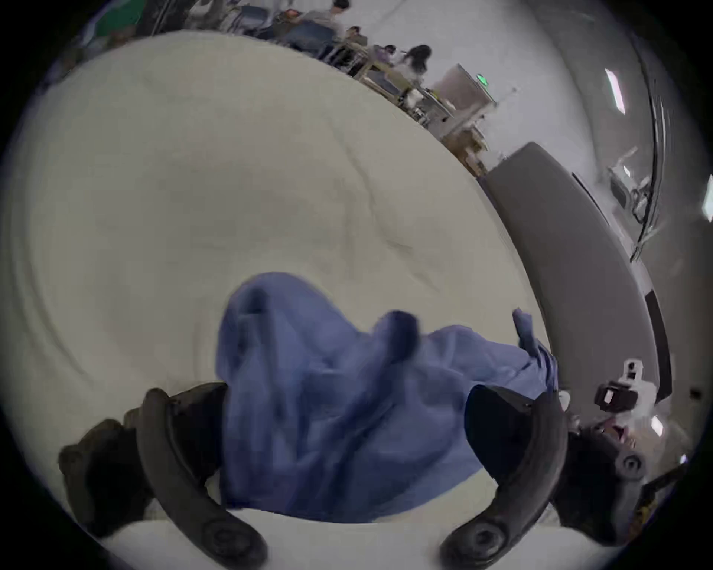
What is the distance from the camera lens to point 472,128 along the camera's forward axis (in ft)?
12.943

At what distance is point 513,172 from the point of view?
86.9cm

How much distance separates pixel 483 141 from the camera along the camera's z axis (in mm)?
4151

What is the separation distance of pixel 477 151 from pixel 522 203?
5092mm

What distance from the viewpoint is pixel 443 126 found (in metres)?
4.630

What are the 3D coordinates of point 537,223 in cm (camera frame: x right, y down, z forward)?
(85.7, -29.6, 73.3)

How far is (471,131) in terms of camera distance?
13.241ft

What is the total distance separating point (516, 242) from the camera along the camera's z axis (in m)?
0.826

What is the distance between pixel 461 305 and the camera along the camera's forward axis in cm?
24.8

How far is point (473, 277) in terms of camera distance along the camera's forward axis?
12.03 inches

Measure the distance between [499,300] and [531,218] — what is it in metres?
0.799

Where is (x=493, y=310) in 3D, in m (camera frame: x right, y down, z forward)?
(0.230, 0.041, 0.307)

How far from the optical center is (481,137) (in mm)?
4074

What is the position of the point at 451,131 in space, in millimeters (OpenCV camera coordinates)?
(2668, -4378, 4534)

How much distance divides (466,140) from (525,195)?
204.35 inches
